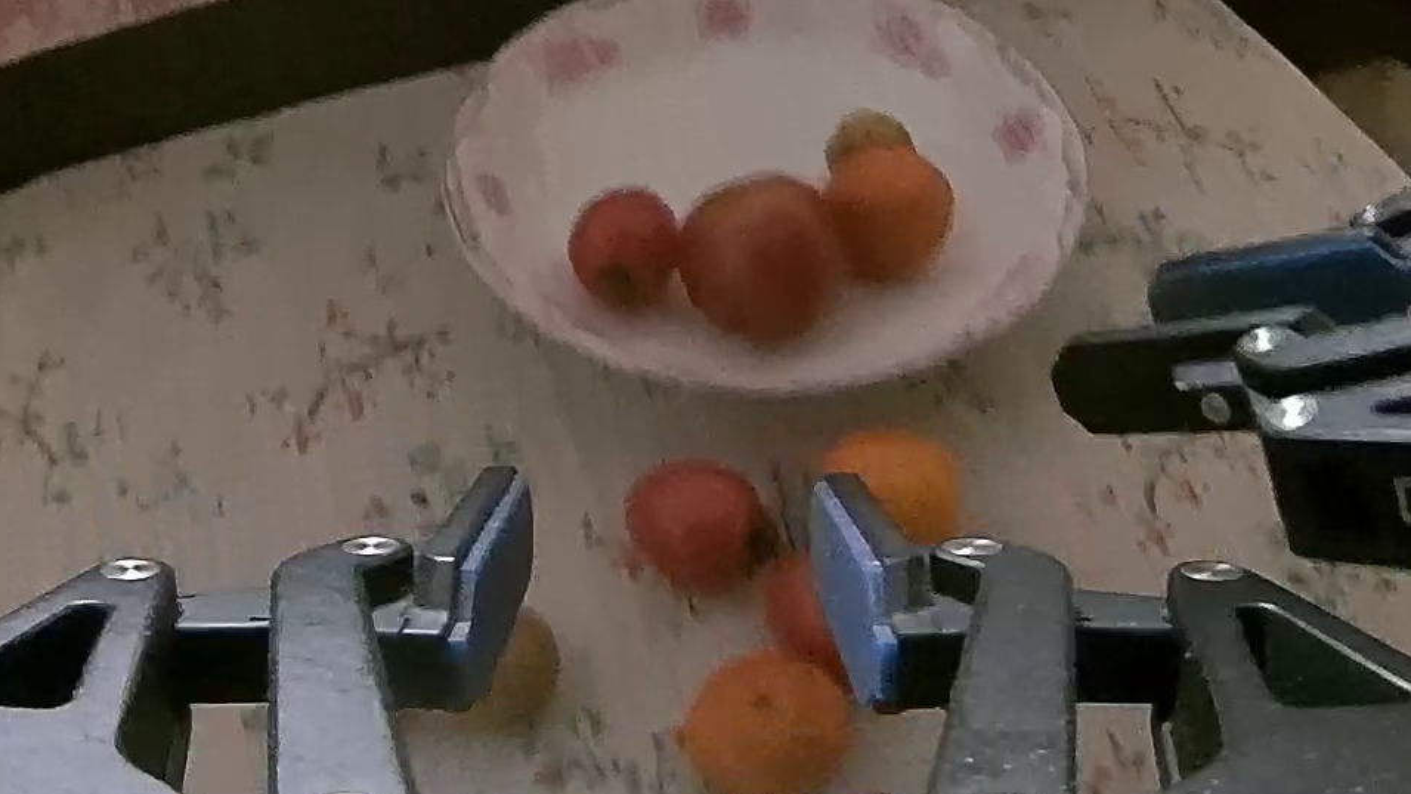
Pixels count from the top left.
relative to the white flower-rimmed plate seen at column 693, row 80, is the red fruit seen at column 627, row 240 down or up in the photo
Down.
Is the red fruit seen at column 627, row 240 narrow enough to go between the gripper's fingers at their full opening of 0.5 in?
No.
